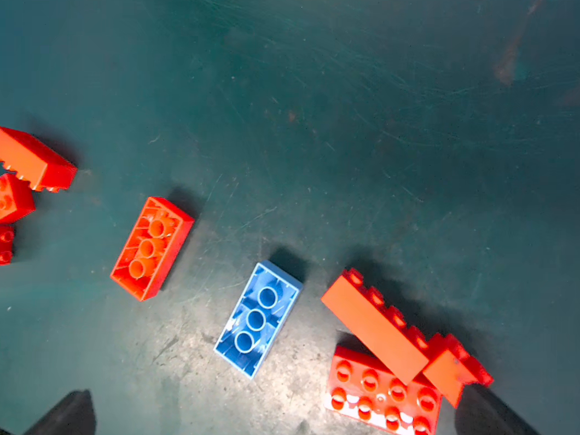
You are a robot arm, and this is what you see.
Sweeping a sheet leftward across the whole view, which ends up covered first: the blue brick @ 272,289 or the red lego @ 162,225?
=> The blue brick
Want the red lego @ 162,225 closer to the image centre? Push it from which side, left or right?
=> Left
